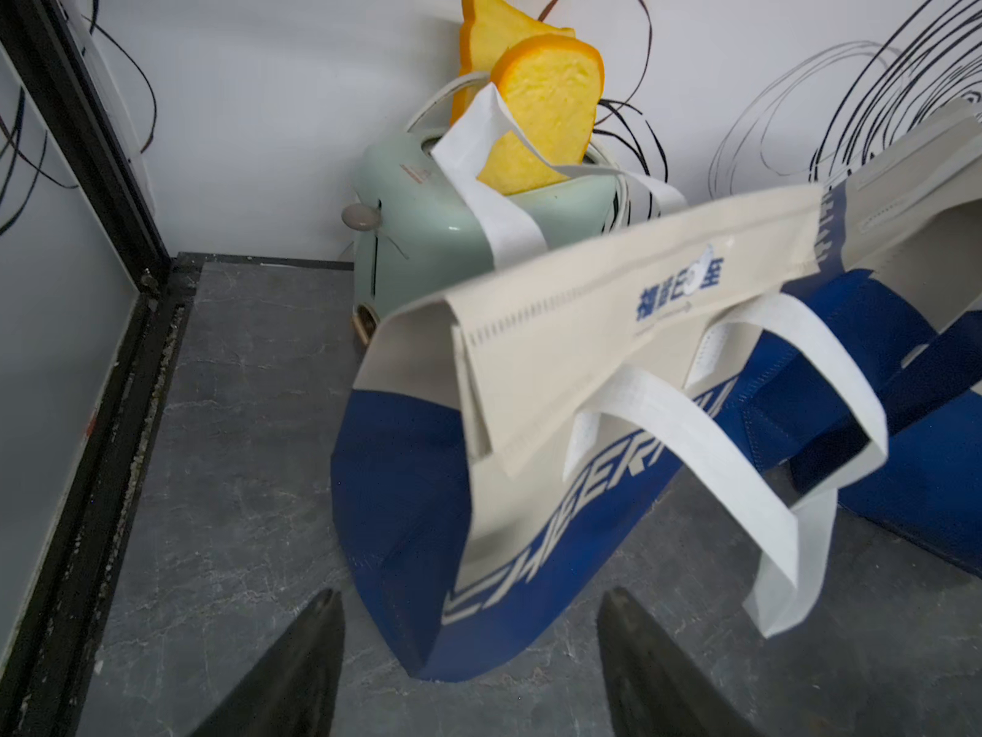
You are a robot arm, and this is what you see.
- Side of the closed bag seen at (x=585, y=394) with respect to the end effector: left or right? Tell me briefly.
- From what I can see, right.
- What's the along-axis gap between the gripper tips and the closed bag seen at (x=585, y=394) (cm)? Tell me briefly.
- Around 3.1 cm to go.
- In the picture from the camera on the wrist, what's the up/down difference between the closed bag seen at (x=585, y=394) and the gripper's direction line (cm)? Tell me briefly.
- Looks like 3.5 cm up.
